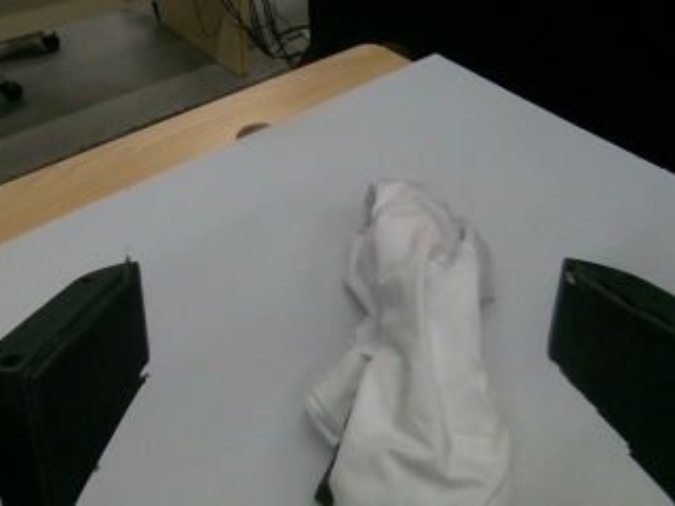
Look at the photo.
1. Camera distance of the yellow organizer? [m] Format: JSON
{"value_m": null}
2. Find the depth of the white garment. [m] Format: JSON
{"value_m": 0.219}
